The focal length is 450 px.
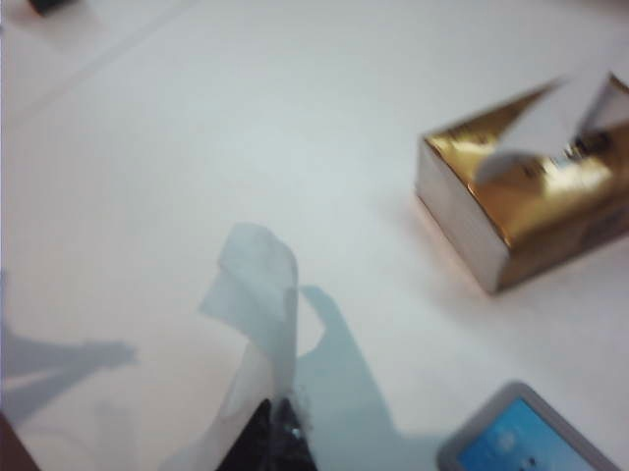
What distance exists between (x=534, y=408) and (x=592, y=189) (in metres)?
0.123

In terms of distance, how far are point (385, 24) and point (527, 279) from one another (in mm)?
291

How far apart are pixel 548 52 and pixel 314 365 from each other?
33.3 cm

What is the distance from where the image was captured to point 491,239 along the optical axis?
0.821 feet

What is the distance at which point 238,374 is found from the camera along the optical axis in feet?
0.898

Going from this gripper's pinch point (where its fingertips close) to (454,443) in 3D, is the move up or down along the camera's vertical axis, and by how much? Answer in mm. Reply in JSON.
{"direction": "down", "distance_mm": 75}

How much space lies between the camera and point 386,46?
42.4 cm

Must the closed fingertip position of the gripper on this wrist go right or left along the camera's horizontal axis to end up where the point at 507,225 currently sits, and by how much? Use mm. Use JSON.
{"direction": "right", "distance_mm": 110}

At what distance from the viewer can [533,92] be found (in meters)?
0.292

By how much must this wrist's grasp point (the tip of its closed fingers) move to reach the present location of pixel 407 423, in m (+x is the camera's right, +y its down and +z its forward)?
(0.058, 0.069, 0.156)

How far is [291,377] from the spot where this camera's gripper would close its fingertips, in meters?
0.185

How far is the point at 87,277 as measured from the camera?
0.334 metres

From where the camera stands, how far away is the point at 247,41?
0.457 m

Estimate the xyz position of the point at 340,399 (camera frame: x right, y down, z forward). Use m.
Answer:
(0.012, 0.098, 0.263)

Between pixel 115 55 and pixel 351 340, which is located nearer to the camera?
pixel 351 340

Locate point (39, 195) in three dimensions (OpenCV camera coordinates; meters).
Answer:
(-0.240, -0.033, 0.385)

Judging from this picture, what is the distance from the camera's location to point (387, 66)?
40.9 cm

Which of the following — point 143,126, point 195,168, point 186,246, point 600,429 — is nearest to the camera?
point 600,429

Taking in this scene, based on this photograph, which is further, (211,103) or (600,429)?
(211,103)

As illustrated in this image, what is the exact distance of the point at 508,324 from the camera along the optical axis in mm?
273

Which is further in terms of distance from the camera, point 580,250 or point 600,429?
point 580,250

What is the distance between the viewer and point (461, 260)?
29.9cm

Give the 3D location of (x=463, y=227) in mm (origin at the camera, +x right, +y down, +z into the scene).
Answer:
(89, -4, 279)

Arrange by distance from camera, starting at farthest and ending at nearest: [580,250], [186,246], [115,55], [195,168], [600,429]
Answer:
[115,55] > [195,168] > [186,246] > [580,250] > [600,429]

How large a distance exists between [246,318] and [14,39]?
0.478 m

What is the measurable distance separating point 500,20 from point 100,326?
0.430 meters

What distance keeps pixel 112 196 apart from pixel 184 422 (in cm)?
19.9
